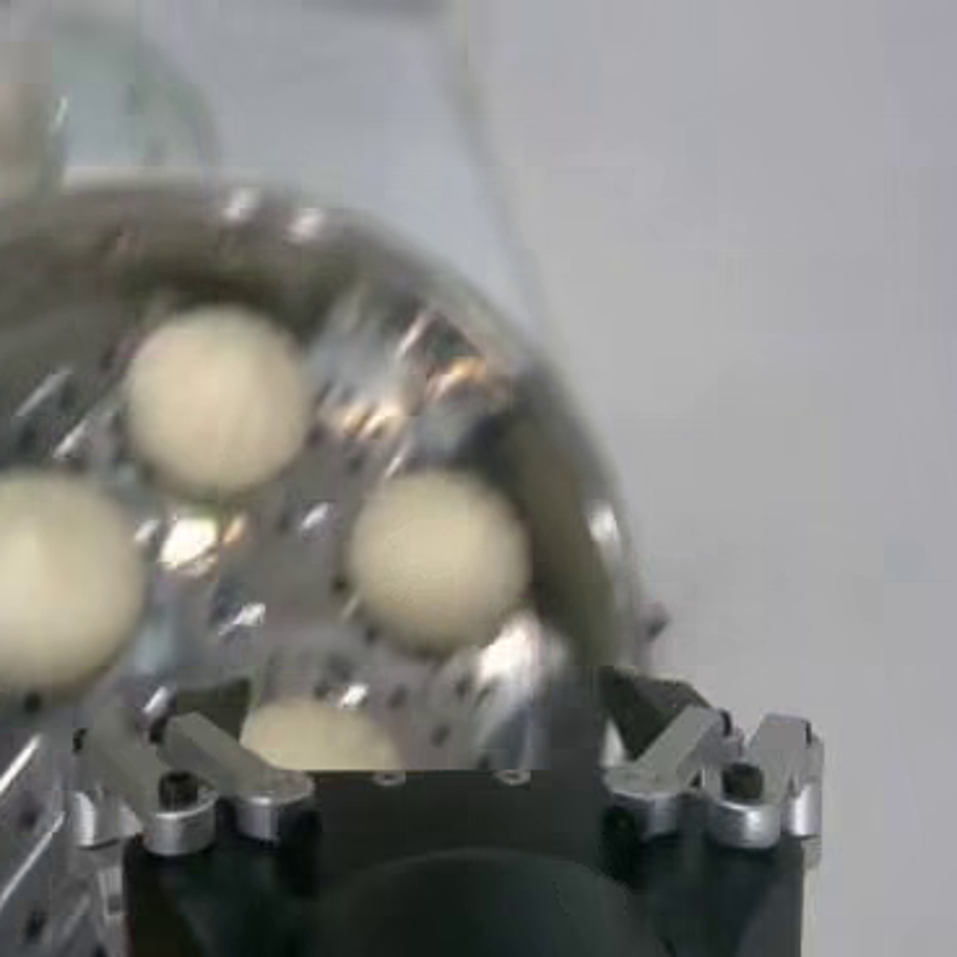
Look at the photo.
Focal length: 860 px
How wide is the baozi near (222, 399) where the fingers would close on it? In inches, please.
Around 2.9 inches across.
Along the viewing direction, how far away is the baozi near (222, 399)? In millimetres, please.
Close to 326 millimetres.
